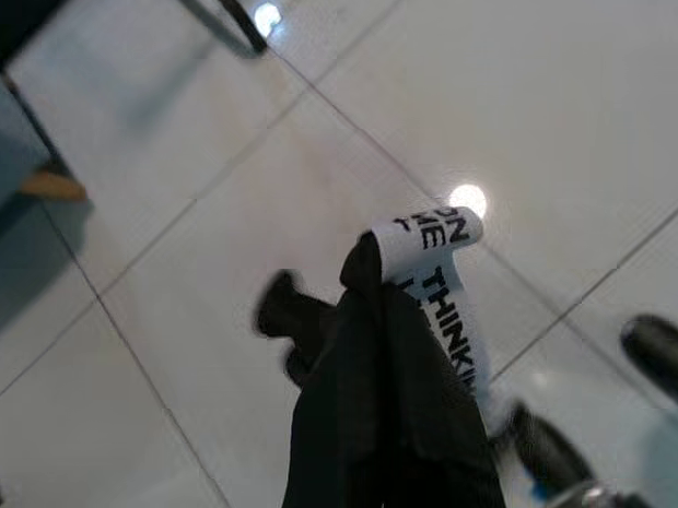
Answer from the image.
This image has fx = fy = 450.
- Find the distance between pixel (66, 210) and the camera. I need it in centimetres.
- 90.9 centimetres.
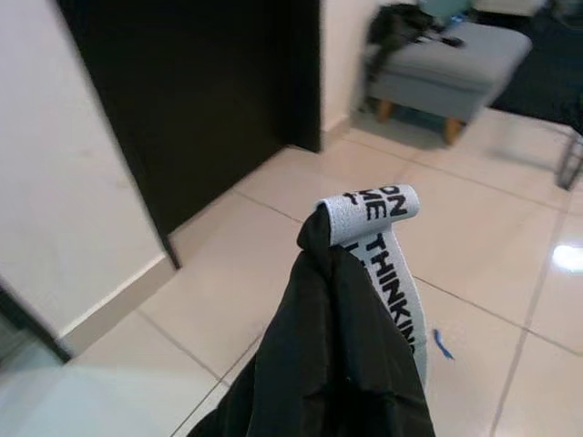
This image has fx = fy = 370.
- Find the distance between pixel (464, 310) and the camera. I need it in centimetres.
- 99.3 centimetres.
